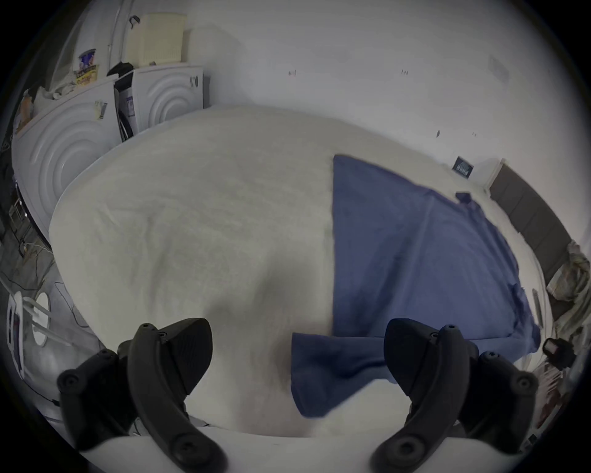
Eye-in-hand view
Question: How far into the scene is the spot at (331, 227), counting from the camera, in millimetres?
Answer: about 222mm

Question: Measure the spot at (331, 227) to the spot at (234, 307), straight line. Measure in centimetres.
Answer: about 14.9cm

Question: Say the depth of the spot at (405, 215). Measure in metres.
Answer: about 0.272m

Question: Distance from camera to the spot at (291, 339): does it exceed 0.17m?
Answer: no

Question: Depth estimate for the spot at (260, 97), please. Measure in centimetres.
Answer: about 91.7cm

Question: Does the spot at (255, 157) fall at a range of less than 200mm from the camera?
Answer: no

